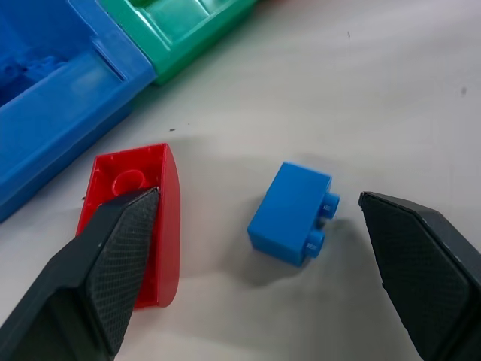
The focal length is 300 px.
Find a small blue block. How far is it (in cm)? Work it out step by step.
Location: (291, 212)
Opposite edges: (276, 257), (312, 170)
Size in the image = sqrt((312 - 276)**2 + (257 - 170)**2) = 94 px
Real size ~ 3.5 cm
Depth = focal length * real size / size in the image = 300 * 3.5 / 94 = 11.2 cm
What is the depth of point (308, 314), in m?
0.10
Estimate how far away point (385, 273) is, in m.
0.08
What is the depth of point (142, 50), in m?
0.15
